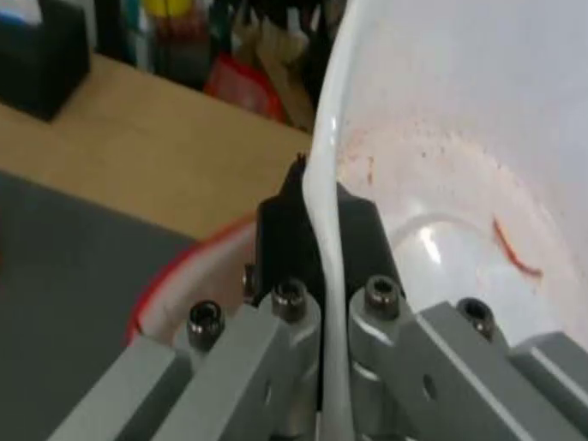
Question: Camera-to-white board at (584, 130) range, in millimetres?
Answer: White board not visible.

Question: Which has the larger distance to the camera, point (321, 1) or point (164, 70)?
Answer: Point (321, 1).

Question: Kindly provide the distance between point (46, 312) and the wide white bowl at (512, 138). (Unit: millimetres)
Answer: Around 499 millimetres.

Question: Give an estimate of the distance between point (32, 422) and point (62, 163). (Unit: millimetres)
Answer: Around 288 millimetres.

